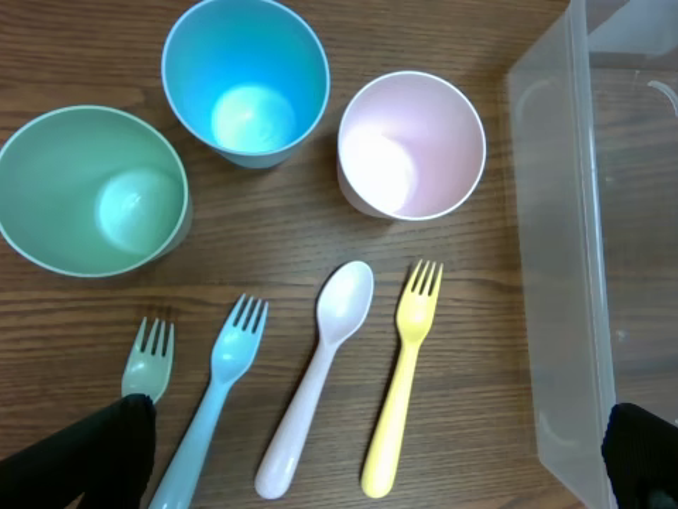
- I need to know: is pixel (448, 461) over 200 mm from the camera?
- Yes.
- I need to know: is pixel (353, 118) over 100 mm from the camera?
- Yes.
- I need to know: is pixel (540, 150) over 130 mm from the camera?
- Yes.
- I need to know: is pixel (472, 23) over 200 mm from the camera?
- Yes.
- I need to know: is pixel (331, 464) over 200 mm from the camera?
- Yes.
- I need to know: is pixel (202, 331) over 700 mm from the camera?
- No.
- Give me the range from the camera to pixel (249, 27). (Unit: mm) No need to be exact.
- 241 mm.
